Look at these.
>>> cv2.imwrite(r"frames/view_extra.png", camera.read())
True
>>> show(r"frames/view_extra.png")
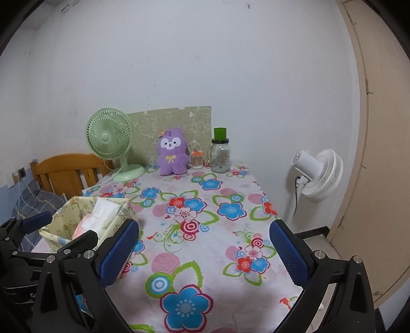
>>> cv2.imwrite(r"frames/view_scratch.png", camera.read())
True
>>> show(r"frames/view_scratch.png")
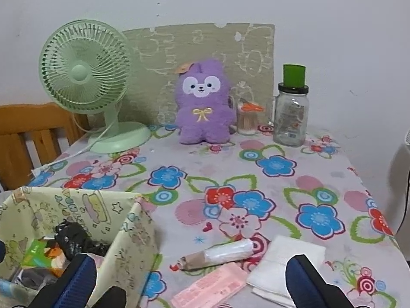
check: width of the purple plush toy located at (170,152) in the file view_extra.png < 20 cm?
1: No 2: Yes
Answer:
2
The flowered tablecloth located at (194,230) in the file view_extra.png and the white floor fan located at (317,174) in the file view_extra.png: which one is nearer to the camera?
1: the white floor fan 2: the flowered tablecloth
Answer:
2
